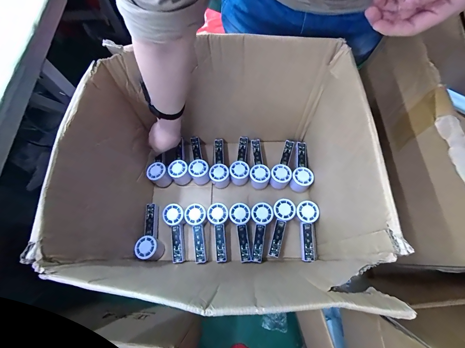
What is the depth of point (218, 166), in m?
0.634
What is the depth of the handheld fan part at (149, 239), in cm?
59.8
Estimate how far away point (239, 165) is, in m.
0.641
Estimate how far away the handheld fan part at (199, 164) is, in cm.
66.3
